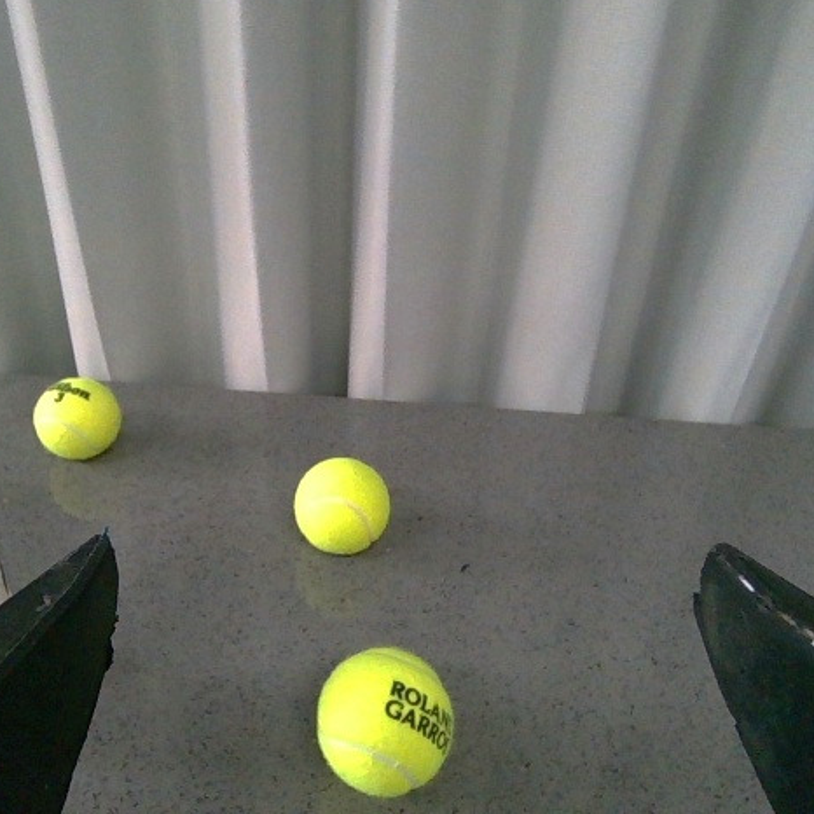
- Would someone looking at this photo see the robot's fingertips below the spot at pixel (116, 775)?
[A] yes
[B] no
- [B]
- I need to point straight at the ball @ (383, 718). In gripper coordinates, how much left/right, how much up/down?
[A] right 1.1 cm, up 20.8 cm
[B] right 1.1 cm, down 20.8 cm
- [B]
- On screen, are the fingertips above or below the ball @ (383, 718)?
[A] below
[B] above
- [B]
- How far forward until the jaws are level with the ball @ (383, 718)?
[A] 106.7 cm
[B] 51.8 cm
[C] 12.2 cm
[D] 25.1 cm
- [C]
